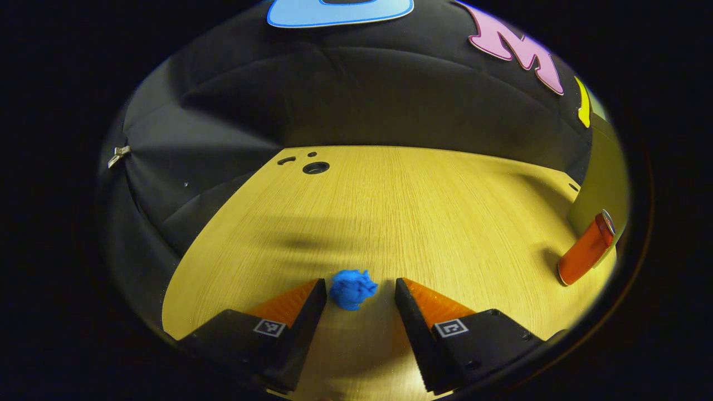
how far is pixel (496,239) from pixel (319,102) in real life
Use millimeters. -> About 426 mm apart.
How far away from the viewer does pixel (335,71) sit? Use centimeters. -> That's 25.1 cm.
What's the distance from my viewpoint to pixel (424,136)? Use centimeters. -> It's about 38.2 cm away.
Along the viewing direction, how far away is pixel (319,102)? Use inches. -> Estimated at 12.3 in.
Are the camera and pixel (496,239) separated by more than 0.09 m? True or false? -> true
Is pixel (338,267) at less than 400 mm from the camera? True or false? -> true
